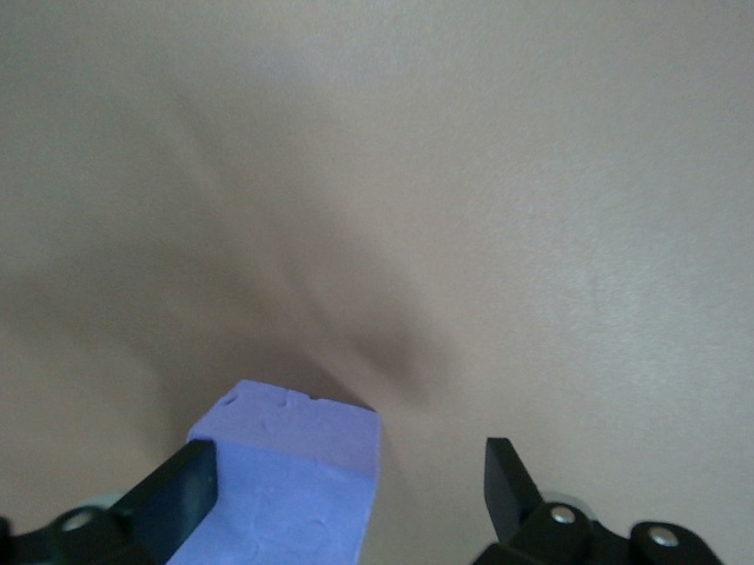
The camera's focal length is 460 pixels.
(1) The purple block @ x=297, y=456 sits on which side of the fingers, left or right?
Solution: left
